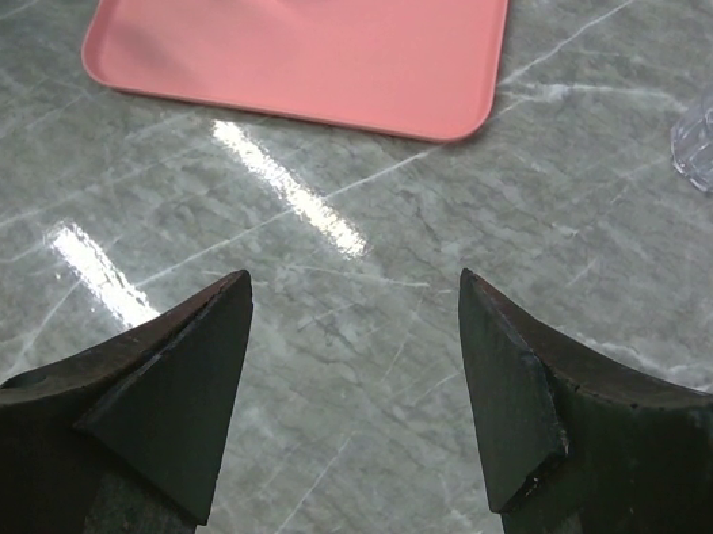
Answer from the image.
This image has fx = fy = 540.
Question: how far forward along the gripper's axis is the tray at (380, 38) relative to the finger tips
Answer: 27.7cm in the pointing direction.

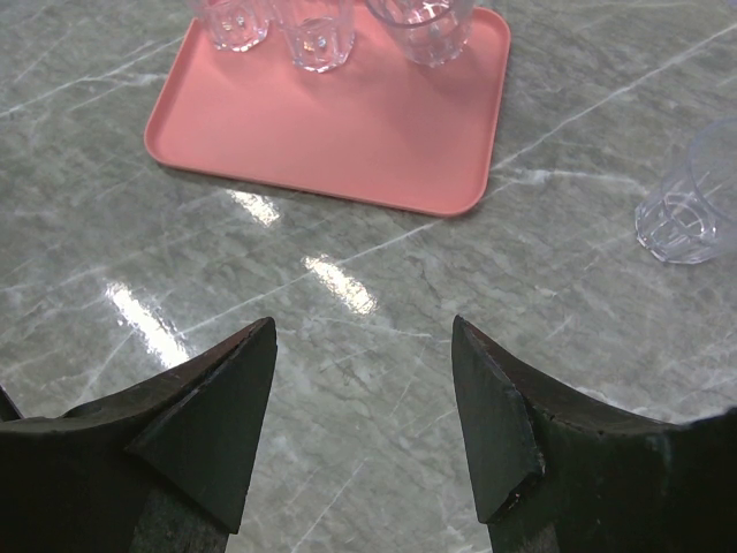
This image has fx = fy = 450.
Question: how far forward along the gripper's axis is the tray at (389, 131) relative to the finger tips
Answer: 27.6cm in the pointing direction.

